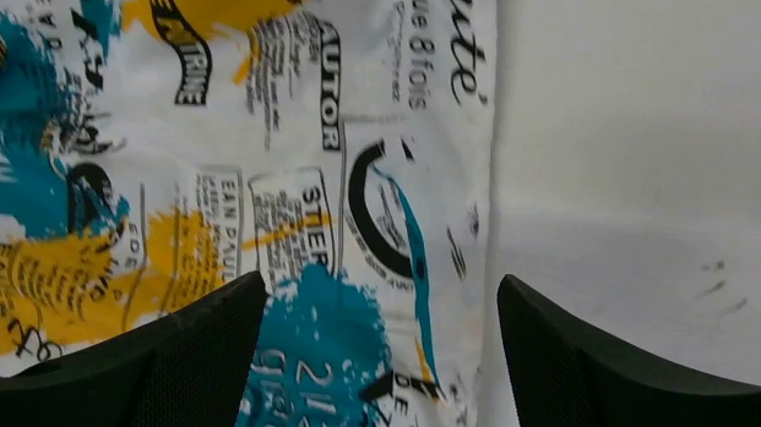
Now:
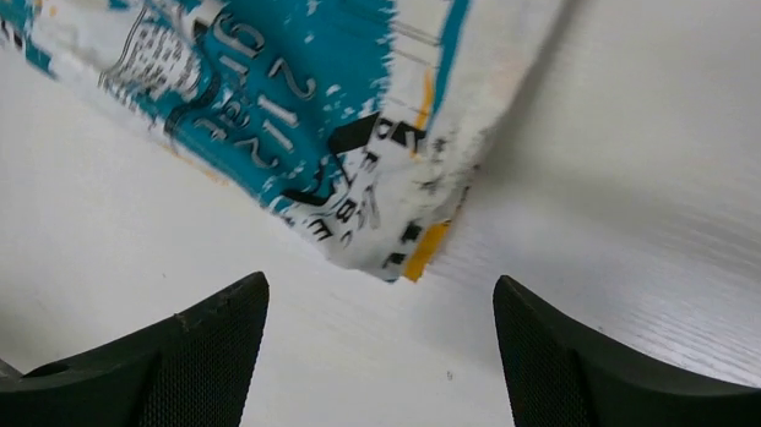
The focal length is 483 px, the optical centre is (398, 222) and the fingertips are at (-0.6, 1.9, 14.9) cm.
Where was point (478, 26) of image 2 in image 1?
[441, 303]
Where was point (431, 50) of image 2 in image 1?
[413, 325]
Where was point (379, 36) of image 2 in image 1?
[372, 322]
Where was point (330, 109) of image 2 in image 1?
[349, 381]
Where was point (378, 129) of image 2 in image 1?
[396, 379]
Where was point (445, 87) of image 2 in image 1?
[432, 348]
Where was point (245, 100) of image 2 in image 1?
[286, 393]
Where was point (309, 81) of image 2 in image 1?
[326, 365]
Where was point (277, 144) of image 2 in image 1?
[322, 412]
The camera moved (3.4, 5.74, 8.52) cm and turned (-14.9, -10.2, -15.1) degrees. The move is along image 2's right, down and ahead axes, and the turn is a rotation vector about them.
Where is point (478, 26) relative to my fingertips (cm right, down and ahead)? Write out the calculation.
Same point in image 1: (441, 303)
Lens distortion: small
With the camera's turn undone = (441, 303) rotated by (14.9, 10.2, 15.1) degrees = (522, 198)
Parallax in y = 198 - 26 = 172 px
Pixels from centre = 198 - 222 = -24 px
Depth = (focal length * move down - pixels from centre * move ahead) / parallax = (483 * 5.74 - (-24) * 8.52) / 172 = (2772.42 - (-204.48)) / 172 = 2976.9 / 172 = 17.3 cm
Right of the camera = (x - centre x) * depth / focal length = (478 - 398) * 17.3 / 483 = 2.9 cm
Down from the camera = (y - centre y) * depth / focal length = (26 - 222) * 17.3 / 483 = -7.0 cm
Offset = (right, down, depth) - fingertips = (2.9, -7.0, 17.3) - (-0.6, 1.9, 14.9) = (3.5, -8.9, 2.4) cm
Between the fingers? no
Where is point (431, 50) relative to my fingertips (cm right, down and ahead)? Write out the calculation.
Same point in image 1: (413, 325)
Lens distortion: small
With the camera's turn undone = (413, 325) rotated by (14.9, 10.2, 15.1) degrees = (488, 211)
Parallax in y = 211 - 50 = 161 px
Pixels from centre = 211 - 222 = -11 px
Depth = (focal length * move down - pixels from centre * move ahead) / parallax = (483 * 5.74 - (-11) * 8.52) / 161 = (2772.42 - (-93.72)) / 161 = 2866.14 / 161 = 17.8 cm
Right of the camera = (x - centre x) * depth / focal length = (431 - 398) * 17.8 / 483 = 1.2 cm
Down from the camera = (y - centre y) * depth / focal length = (50 - 222) * 17.8 / 483 = -6.3 cm
Offset = (right, down, depth) - fingertips = (1.2, -6.3, 17.8) - (-0.6, 1.9, 14.9) = (1.8, -8.2, 2.9) cm
Between the fingers? no
